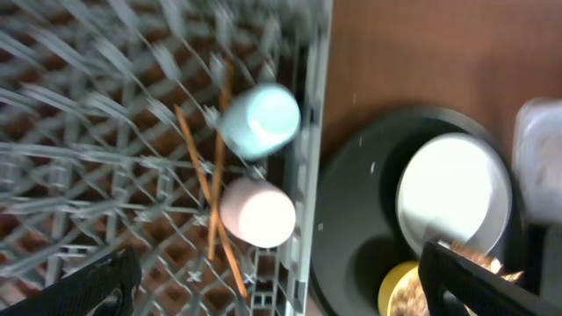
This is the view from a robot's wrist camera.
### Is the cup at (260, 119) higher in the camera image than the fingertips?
yes

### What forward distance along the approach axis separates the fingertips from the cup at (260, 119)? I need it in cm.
19.1

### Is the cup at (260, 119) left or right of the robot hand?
left

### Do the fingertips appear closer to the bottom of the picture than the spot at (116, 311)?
no

